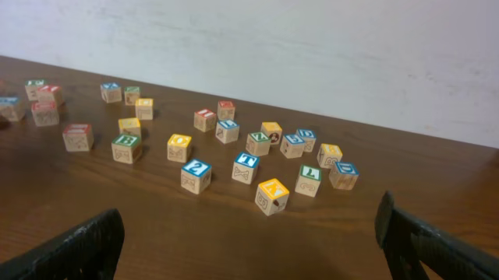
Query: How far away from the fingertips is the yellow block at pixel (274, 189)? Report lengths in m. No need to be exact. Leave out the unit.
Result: 0.22
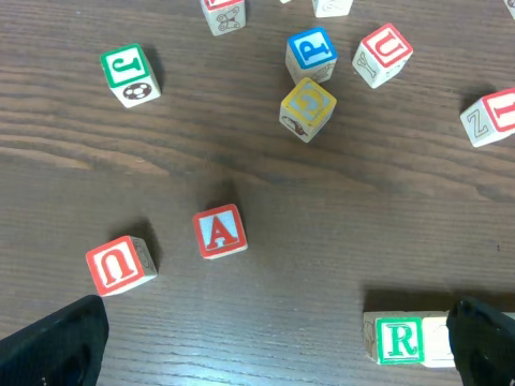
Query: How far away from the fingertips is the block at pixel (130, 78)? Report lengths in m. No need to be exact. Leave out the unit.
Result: 0.22
